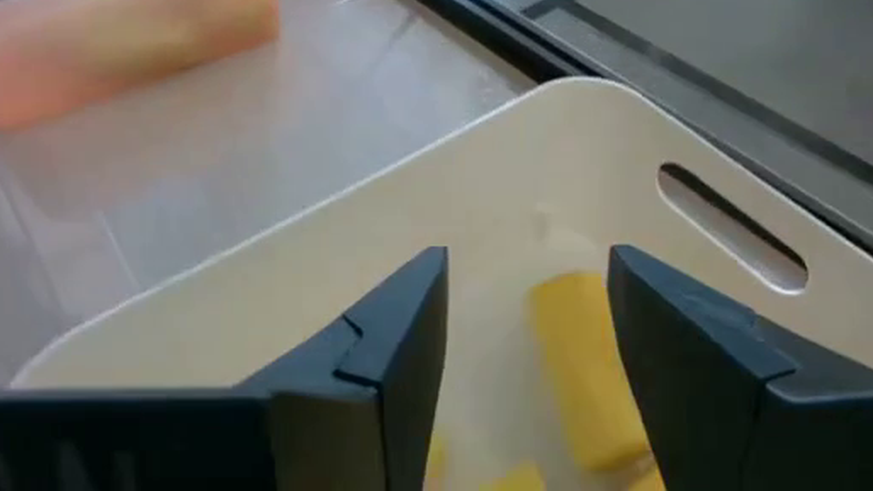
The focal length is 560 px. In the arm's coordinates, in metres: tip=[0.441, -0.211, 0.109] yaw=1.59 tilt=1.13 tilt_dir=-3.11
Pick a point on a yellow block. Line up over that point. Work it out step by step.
Yellow block: pixel (569, 304)
Spot straight below the gripper: (529, 448)
Error right in the image ≈ 0.015 m
Error up in the image ≈ 0.037 m
Image right, in the arm's axes = (cos(yaw), sin(yaw)) = (cos(1.59), sin(1.59)) = (-0.019, 1.000)
Image up, in the arm's axes = (-sin(yaw), cos(yaw)) = (-1.000, -0.019)
Move = error right · image right + error up · image up = 0.015 · (-0.019, 1.000) + 0.037 · (-1.000, -0.019) = (-0.037, 0.014) m
Goal = tip + move = (0.441, -0.211) + (-0.037, 0.014) = (0.404, -0.197) m
Length of the move = √((-0.037)² + 0.014²) = 0.040 m
Lined up to begin with (within 0.02 m)? 0.040 ≥ 0.02, so no
